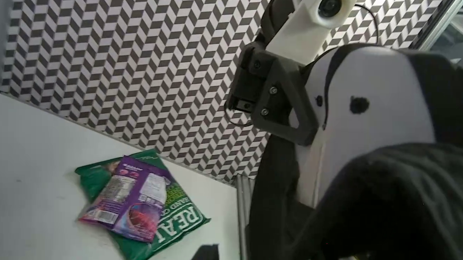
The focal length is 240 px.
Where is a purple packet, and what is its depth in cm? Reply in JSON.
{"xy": [128, 205], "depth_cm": 46.4}
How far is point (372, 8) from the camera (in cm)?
61.6
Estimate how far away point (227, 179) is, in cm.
81.5
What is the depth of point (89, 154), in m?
0.599
